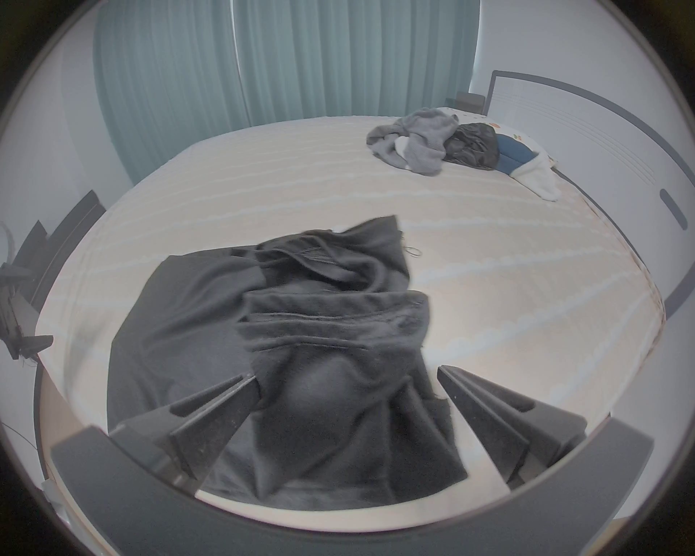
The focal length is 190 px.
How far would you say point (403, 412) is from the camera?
93 millimetres

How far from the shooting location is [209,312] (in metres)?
0.131

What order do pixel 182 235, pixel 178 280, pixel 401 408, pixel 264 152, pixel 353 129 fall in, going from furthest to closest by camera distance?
pixel 353 129
pixel 264 152
pixel 182 235
pixel 178 280
pixel 401 408

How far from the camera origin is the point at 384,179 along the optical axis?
0.975 feet

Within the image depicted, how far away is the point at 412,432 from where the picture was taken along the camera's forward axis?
8.5 centimetres

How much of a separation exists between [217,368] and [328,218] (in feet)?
0.644

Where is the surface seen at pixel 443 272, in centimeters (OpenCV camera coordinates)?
(9.7, -0.7, 17.6)

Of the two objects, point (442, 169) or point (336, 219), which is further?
point (442, 169)

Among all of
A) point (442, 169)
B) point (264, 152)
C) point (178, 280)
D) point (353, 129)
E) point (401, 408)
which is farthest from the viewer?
point (353, 129)

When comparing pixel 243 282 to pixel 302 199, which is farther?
pixel 302 199

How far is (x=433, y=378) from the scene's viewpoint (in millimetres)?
120

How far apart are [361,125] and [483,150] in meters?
0.537

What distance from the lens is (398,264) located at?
0.535 feet

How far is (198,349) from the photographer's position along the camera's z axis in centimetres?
11.8

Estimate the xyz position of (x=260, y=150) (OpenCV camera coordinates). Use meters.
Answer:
(-0.260, -0.385, 0.462)

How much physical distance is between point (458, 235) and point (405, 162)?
0.212 m

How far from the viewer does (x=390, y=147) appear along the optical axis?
0.348 metres

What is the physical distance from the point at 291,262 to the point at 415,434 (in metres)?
0.148

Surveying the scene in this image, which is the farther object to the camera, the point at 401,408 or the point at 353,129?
the point at 353,129

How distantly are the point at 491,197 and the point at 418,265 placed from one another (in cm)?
25.9

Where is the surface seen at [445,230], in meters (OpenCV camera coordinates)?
(0.122, -0.060, 0.215)

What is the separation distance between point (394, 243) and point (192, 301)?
7.58 inches

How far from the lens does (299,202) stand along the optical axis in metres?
0.254
